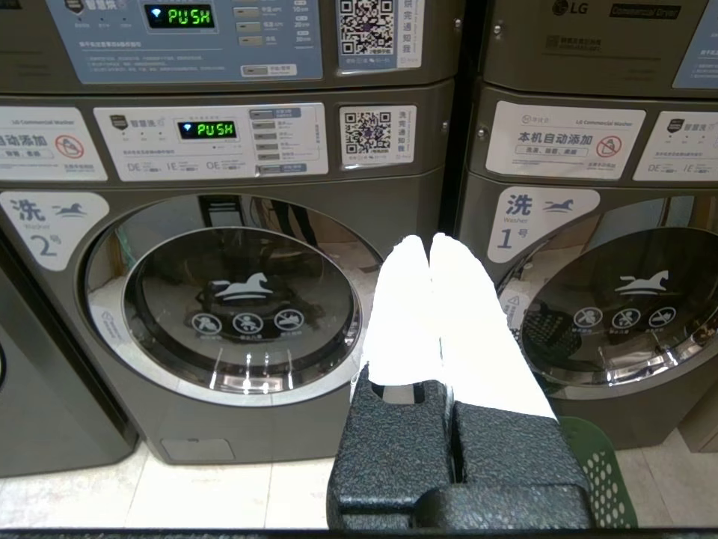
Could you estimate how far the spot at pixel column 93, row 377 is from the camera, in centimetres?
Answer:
Somewhere near 112 cm.
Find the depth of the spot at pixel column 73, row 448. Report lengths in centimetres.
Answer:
Roughly 122 cm from the viewpoint.
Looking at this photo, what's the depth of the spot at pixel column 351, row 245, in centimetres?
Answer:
About 81 cm.
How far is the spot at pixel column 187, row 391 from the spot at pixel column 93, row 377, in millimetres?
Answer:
roughly 251 mm
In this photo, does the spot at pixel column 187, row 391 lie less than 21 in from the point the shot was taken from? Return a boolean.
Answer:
false
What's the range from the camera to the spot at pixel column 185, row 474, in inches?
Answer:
Approximately 51 in.
